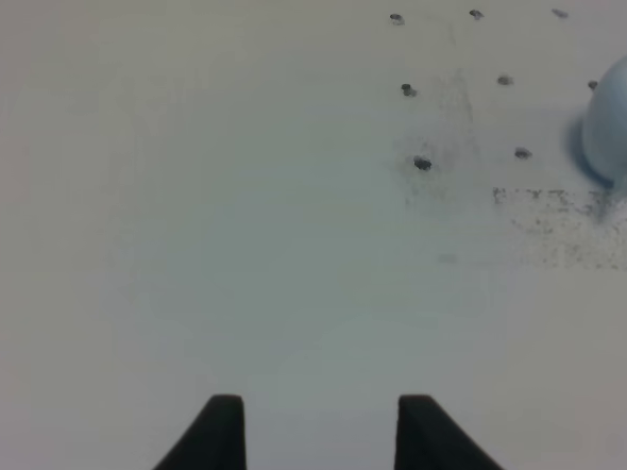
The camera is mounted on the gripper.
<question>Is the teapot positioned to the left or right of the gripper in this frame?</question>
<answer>Right.</answer>
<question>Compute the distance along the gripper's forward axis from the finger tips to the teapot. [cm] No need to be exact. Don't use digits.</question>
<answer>Twenty-nine centimetres.</answer>
